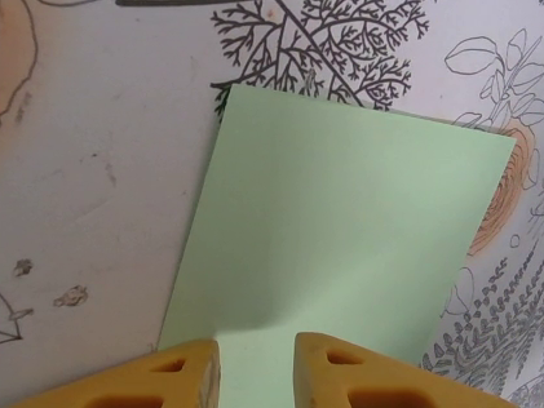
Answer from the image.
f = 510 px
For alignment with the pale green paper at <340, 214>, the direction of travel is right.
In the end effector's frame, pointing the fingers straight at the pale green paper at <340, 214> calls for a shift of 1.7 cm right and 2.0 cm up.
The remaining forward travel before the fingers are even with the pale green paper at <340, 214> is 1.8 cm.
